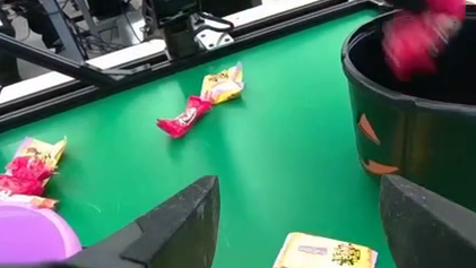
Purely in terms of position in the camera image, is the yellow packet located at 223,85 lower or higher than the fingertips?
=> higher
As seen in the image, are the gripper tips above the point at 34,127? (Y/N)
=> N
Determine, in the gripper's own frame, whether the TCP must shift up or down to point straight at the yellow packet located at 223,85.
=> down
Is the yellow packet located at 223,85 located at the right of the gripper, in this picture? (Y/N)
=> N
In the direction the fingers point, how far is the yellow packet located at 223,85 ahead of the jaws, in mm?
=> roughly 426 mm
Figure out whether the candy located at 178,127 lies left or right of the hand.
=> left
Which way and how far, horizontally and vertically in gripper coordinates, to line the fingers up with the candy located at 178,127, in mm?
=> 124 mm left, 105 mm down
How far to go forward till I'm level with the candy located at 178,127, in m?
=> roughly 0.351 m
